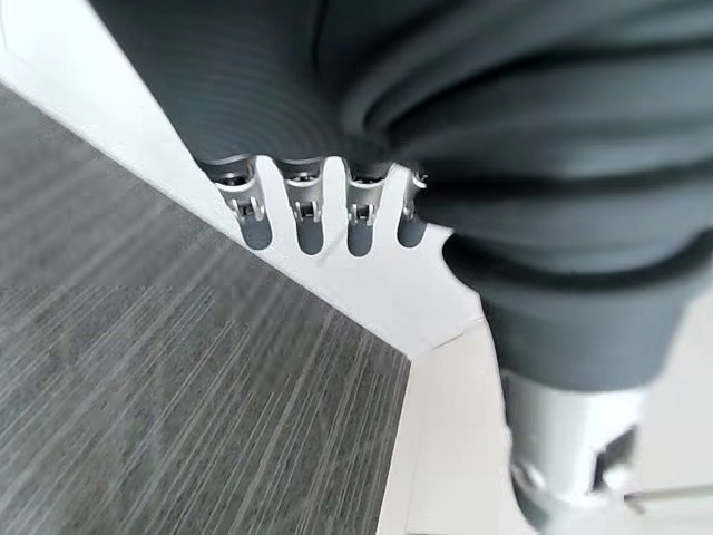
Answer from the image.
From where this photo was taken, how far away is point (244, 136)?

approximately 7.9 centimetres

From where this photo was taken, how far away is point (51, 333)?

approximately 55.4 centimetres

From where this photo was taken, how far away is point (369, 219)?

approximately 16.8 centimetres

